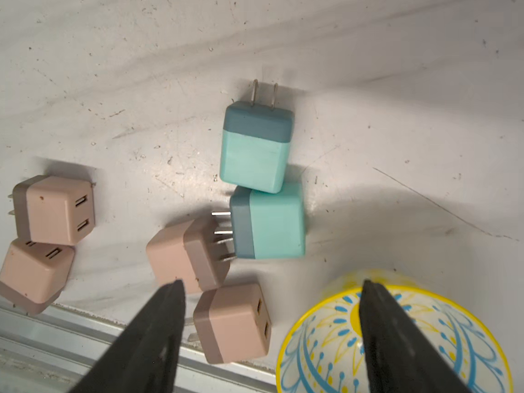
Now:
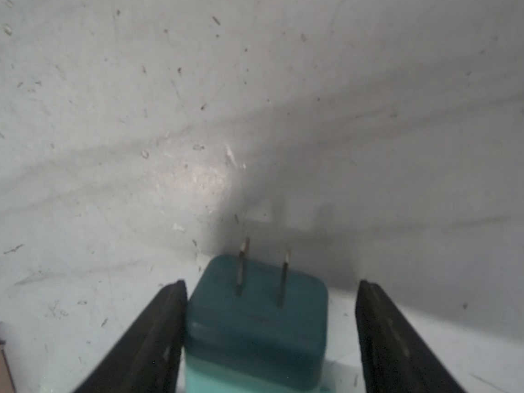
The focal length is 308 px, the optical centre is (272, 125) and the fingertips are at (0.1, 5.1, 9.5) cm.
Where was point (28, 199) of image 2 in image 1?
[134, 78]
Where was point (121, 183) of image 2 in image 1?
[194, 66]
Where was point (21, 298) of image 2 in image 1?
[115, 148]
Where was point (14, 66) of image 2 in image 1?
out of view
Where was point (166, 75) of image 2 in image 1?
[228, 6]
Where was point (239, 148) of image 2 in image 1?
[262, 44]
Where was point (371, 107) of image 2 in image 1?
[325, 22]
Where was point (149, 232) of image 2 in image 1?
[206, 95]
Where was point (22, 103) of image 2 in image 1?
[142, 20]
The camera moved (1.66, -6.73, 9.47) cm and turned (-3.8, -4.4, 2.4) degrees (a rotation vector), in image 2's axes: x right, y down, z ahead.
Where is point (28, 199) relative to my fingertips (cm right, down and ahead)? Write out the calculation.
Match in image 1: (134, 78)
Lens distortion: small, but non-square pixels can throw off triangulation
Depth by eye ≈ 12.1 cm
Right of the camera ≈ -9.6 cm
Down from the camera ≈ 2.7 cm
Offset = (right, down, depth) − fingertips = (-9.6, 2.7, 12.1) − (0.1, 5.1, 9.5) = (-9.7, -2.4, 2.6) cm
Between the fingers? no
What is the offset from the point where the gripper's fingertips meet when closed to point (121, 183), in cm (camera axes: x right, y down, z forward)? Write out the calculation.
Match in image 1: (194, 66)
Lens distortion: small, but non-square pixels can throw off triangulation
Depth by eye ≈ 11.0 cm
Right of the camera ≈ -5.4 cm
Down from the camera ≈ 1.9 cm
Offset = (right, down, depth) − fingertips = (-5.4, 1.9, 11.0) − (0.1, 5.1, 9.5) = (-5.5, -3.2, 1.5) cm
Between the fingers? no
